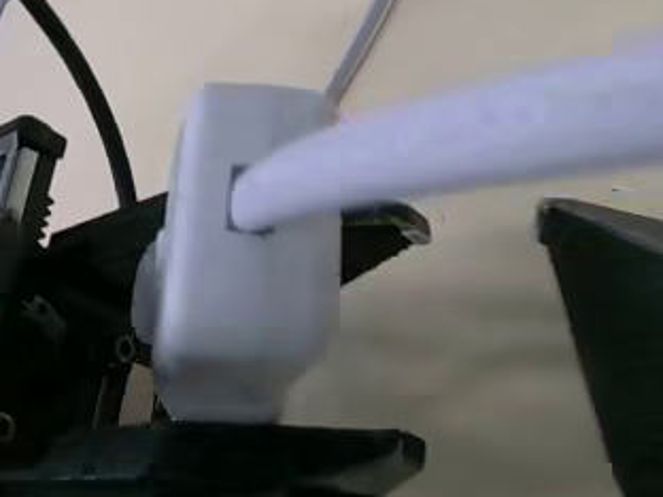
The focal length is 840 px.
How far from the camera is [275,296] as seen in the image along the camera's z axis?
0.276 feet

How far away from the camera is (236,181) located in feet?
0.280

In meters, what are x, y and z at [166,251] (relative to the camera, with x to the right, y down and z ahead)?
(-0.018, 0.000, 0.089)

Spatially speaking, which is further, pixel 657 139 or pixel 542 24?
pixel 542 24

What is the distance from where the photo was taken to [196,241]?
3.34 inches

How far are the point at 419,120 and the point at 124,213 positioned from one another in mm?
93

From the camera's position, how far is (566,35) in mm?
202

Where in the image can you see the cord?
(630, 105)

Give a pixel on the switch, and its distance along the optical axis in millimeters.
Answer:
[241, 253], 85 millimeters

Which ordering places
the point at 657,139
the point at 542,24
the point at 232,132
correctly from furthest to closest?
the point at 542,24 → the point at 232,132 → the point at 657,139

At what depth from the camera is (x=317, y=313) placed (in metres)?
0.085

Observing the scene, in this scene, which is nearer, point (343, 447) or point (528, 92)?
point (528, 92)

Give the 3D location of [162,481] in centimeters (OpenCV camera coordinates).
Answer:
(-2.1, 2.8, 10.3)

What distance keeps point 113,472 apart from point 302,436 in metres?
0.025

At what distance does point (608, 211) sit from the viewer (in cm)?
10.1

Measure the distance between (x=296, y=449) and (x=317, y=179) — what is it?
42 mm

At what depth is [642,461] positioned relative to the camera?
0.290ft

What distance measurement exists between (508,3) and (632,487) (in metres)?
0.154

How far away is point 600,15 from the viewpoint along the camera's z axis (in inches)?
7.70
